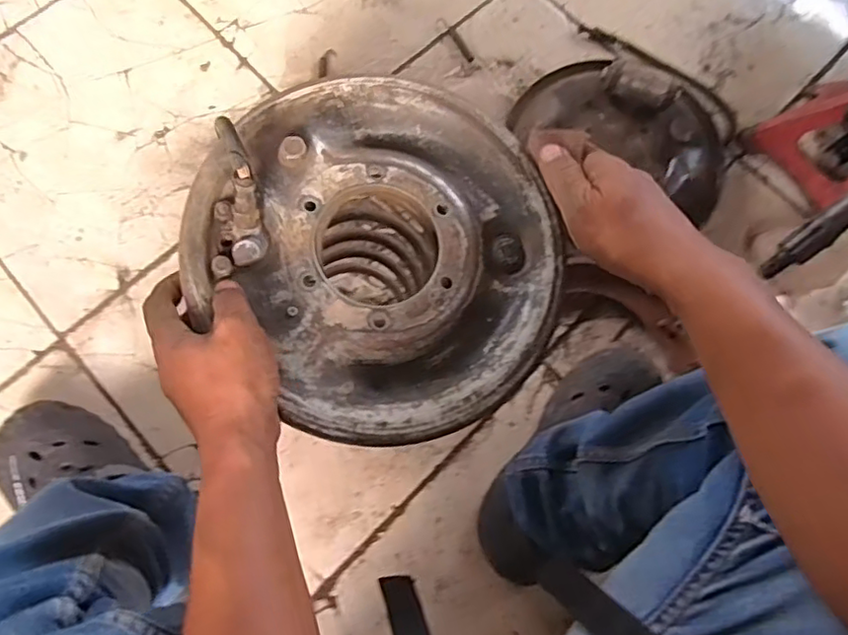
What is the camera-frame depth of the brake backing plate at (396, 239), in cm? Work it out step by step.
Opposite edges: (179, 261), (564, 261)
Real span across the view ≈ 28.0 cm
Span in the image = 564 - 179 = 385 px
Focal length ≈ 620 px
Distance from the camera = focal length × real span / span in the image = 620 × 28.0 / 385 = 45.1 cm
